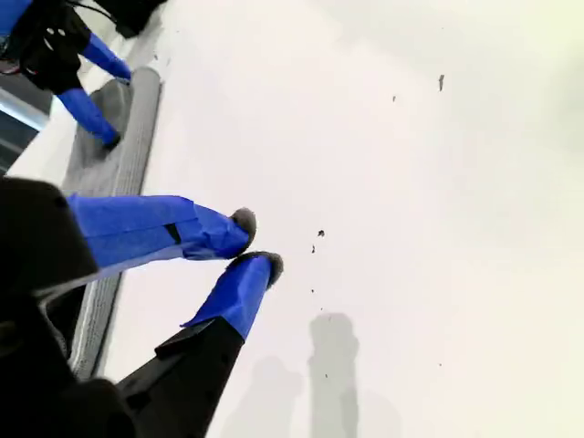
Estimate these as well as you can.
From the lens, the spot at (x=257, y=145) is about 242 mm away.
The distance from the spot at (x=492, y=14) to the spot at (x=479, y=66) is 25 mm.
Measured from the camera, the spot at (x=492, y=14) is 171 mm away.
The photo places the spot at (x=324, y=182) at a depth of 197 mm.
